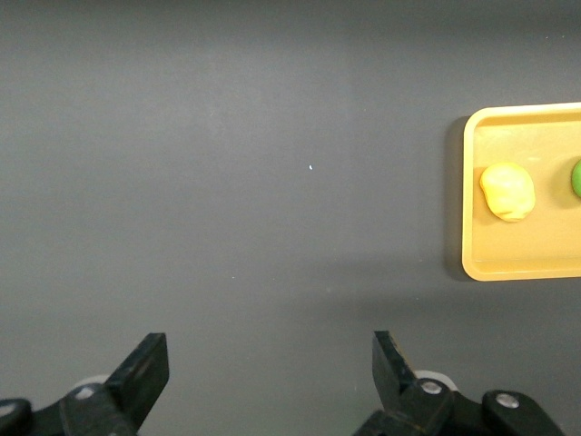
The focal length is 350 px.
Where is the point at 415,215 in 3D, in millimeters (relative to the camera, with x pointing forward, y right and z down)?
(568, 197, -10)

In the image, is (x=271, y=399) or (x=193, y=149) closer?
(x=193, y=149)

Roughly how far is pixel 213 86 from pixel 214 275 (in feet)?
1.00

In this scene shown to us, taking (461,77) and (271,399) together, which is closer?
(461,77)

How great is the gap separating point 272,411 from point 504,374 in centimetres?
41.0

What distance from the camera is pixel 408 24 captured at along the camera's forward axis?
52.6cm

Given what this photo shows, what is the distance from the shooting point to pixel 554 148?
0.54 m

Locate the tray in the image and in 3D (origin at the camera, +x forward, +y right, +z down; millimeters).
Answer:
(481, 262), at (568, 306, 67)

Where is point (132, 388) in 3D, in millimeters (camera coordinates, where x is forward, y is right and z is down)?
(117, -54, 56)

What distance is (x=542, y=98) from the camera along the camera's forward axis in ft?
1.76

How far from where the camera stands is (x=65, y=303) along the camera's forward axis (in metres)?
0.60

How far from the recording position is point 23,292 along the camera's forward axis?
60.4cm

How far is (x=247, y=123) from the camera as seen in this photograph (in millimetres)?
553

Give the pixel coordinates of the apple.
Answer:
(576, 178)

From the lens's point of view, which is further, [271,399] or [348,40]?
[271,399]

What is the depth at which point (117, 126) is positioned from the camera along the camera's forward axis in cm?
55.9

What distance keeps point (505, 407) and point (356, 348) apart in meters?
0.54

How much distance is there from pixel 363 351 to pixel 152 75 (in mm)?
568

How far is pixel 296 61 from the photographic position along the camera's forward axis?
0.54 metres
